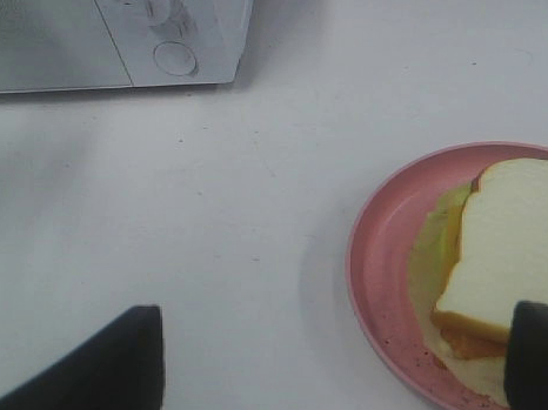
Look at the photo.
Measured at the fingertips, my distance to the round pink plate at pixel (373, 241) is 29.1 cm.
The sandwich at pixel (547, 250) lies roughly 26.1 cm from the fingertips.
